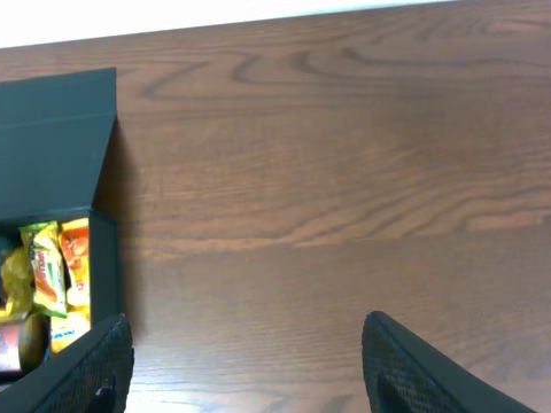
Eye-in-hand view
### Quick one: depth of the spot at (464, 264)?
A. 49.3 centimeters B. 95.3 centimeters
A. 49.3 centimeters

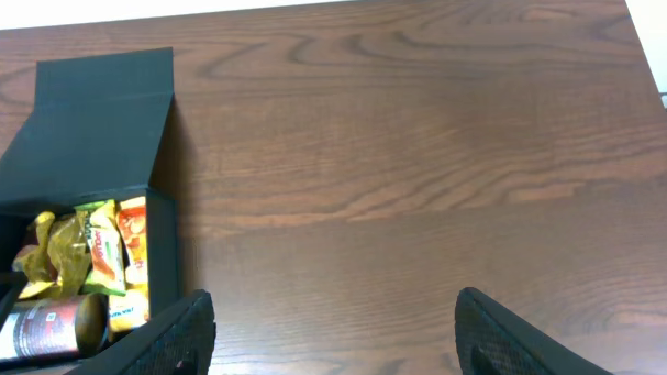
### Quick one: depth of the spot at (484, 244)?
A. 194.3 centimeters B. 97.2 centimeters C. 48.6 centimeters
C. 48.6 centimeters

